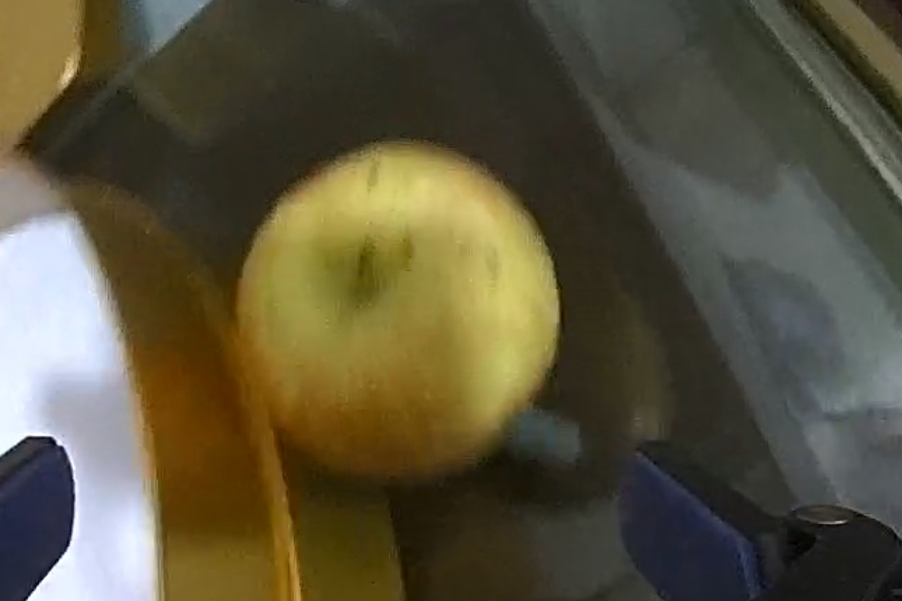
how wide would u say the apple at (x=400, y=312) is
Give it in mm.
78 millimetres
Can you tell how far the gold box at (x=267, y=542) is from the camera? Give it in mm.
236 millimetres
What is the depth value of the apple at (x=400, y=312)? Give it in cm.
22.9 centimetres
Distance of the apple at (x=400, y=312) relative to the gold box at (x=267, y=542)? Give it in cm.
6.3 centimetres
